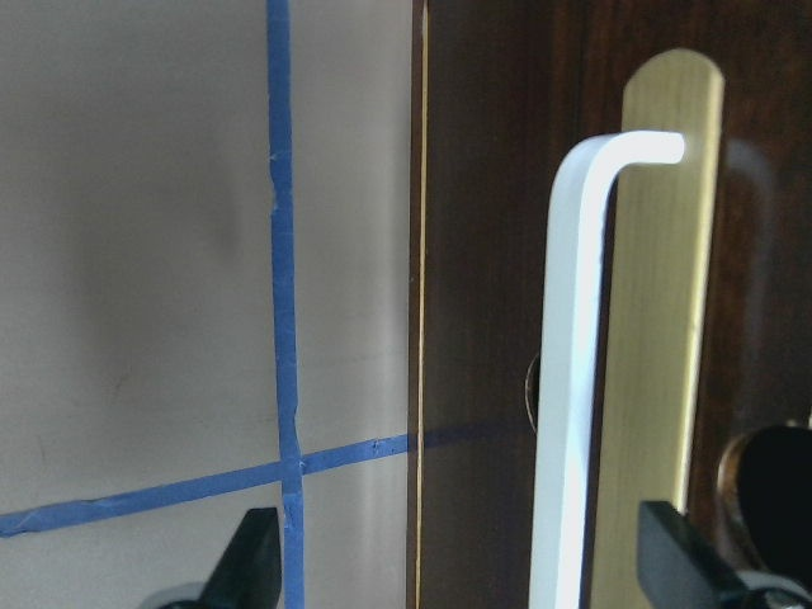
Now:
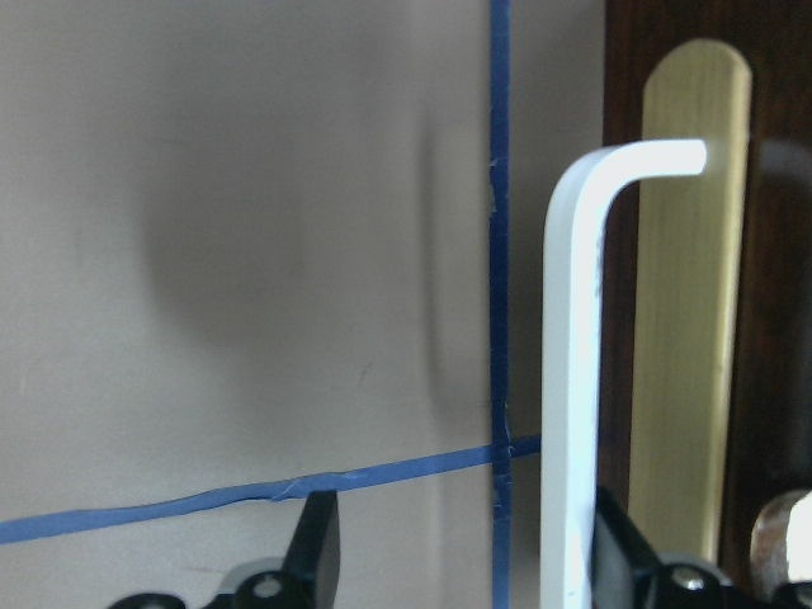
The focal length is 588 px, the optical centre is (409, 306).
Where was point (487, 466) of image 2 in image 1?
[275, 485]
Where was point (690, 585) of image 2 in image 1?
on the gripper
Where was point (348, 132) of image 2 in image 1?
[92, 111]
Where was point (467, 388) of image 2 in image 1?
[249, 401]
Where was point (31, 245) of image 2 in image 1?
out of view
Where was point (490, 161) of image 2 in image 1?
[270, 154]
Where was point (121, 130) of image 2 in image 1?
out of view
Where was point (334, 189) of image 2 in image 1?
[75, 175]
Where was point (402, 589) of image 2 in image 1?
out of view
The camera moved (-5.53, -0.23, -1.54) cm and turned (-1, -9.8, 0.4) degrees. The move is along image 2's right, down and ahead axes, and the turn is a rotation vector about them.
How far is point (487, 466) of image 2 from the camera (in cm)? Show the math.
Same point in image 1: (275, 485)
Lens distortion: small
Without the rotation = (275, 485) rotated by (1, 9.8, -0.4) degrees = (379, 470)
Shift in x = 379 - 487 = -108 px
Pixels from centre = 379 - 409 = -30 px
Depth = (focal length * move right - pixels from centre * move ahead) / shift = (588 * (-5.53) - (-30) * (-1.54)) / (-108) = (-3251.64 - 46.2) / (-108) = -3297.84 / (-108) = 30.5 cm
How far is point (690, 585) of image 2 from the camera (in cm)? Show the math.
Same point in image 1: it moves with the camera, so can't triangulate
Estimated depth ≈ 10.5 cm
